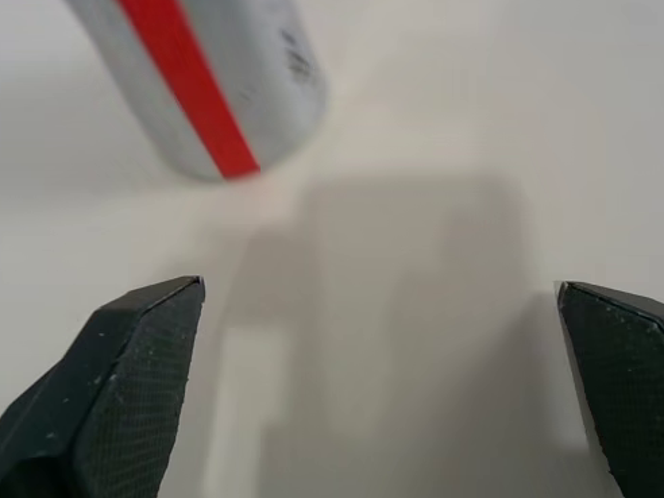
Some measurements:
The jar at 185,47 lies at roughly 4.2 inches from the camera.
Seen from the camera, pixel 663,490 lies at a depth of 2.7 inches.
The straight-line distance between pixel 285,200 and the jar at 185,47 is 1.6 inches.
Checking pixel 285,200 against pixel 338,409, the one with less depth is pixel 338,409.
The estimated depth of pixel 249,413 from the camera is 4.1 inches.
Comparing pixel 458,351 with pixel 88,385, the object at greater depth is pixel 458,351.
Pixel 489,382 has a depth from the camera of 3.9 inches.
